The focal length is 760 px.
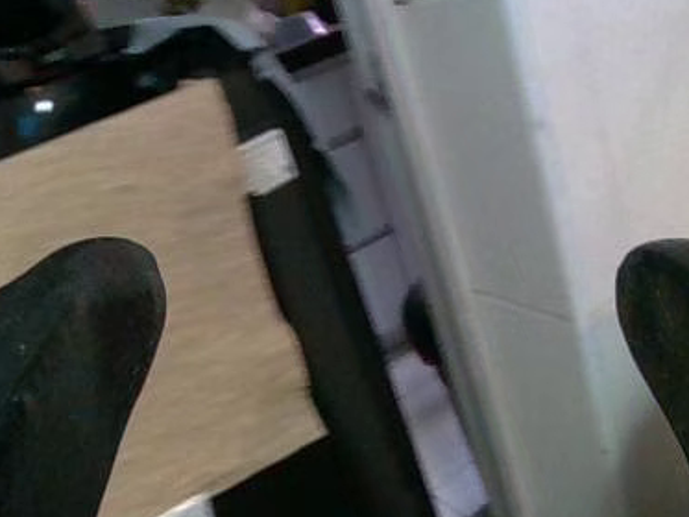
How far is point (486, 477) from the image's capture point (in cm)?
80.4

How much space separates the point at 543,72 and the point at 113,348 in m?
0.483

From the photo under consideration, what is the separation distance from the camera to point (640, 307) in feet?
0.330

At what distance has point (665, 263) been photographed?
0.302 ft

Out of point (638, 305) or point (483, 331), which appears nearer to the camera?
point (638, 305)

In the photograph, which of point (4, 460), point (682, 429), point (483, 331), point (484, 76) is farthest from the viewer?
point (483, 331)

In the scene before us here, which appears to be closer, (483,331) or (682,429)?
(682,429)

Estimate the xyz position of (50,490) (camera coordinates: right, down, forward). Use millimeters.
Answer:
(-28, 22, 74)

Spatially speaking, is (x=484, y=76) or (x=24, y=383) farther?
(x=484, y=76)

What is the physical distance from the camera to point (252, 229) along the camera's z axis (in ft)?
1.818

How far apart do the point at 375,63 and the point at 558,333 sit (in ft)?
0.865

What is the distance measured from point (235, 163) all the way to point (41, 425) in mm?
479

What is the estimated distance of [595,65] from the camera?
542mm

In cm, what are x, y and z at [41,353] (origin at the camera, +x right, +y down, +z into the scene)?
(-2.8, 0.9, 7.1)

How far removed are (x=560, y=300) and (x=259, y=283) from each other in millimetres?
236

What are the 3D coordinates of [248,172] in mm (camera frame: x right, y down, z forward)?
(-70, -63, 545)

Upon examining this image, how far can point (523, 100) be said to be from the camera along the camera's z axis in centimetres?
52.1

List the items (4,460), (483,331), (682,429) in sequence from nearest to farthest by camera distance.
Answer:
(4,460), (682,429), (483,331)

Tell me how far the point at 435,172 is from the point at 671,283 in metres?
0.541

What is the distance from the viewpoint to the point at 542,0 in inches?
19.84

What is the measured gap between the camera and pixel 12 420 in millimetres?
65

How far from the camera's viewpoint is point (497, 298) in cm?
66.2
